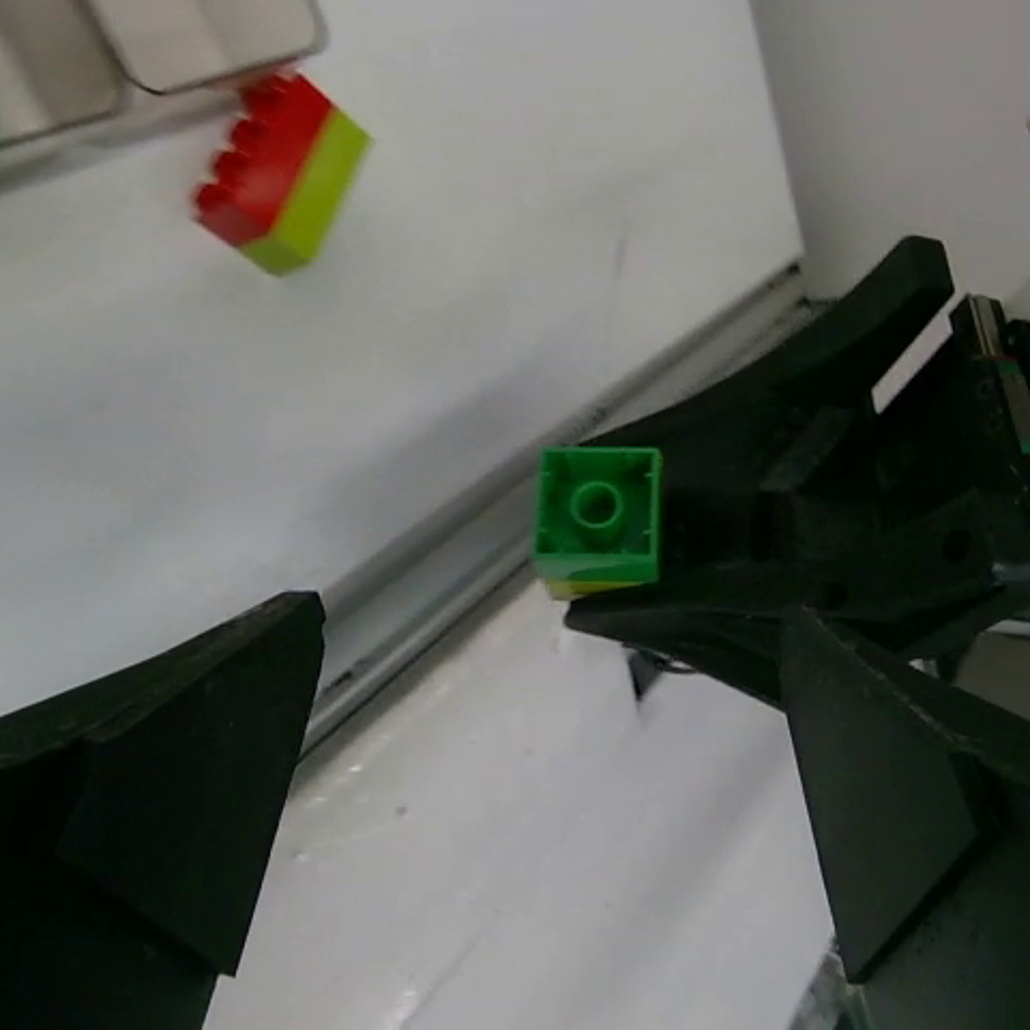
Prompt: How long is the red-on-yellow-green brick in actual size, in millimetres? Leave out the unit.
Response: 70

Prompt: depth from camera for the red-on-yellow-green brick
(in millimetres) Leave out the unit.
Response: 319

